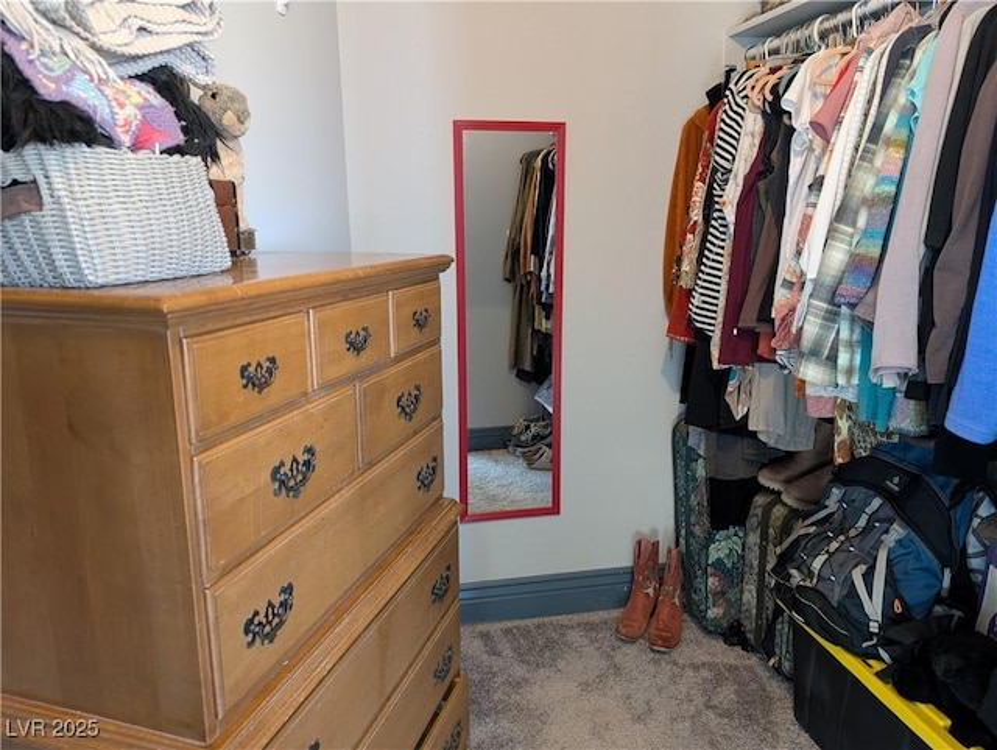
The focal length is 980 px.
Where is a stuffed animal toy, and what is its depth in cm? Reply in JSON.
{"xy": [231, 131], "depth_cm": 201.9}
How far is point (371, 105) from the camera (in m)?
2.70
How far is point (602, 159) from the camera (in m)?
2.87
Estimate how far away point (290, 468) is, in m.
1.63
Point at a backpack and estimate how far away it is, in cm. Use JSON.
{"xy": [876, 554], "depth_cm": 232.6}
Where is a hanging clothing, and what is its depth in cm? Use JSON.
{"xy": [681, 197], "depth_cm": 289.8}
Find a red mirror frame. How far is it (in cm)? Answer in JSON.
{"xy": [463, 307], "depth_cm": 288.7}
